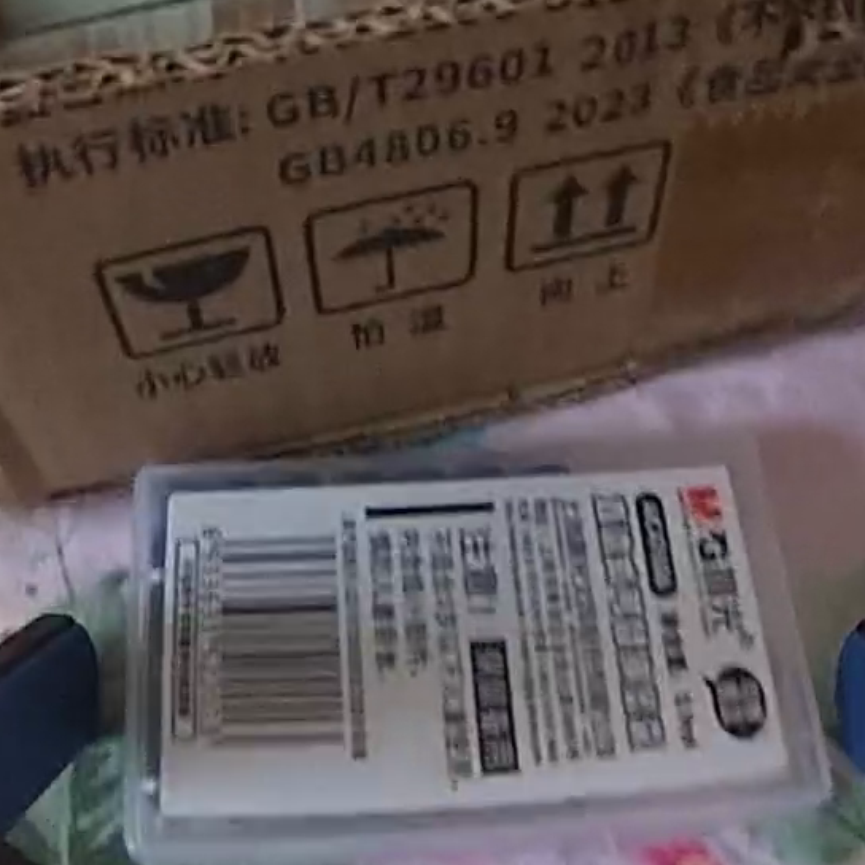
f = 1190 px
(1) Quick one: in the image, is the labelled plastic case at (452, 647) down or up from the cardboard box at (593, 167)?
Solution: down
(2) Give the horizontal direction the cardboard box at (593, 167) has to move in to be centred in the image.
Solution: left
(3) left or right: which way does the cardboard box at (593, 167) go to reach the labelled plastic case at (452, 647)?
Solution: left
